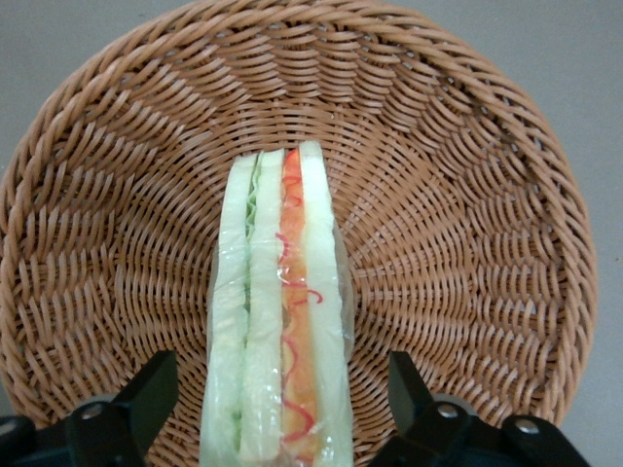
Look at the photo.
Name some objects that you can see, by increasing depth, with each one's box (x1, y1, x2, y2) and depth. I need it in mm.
1. wrapped sandwich: [200, 142, 353, 467]; 138 mm
2. brown wicker basket: [0, 0, 596, 466]; 217 mm

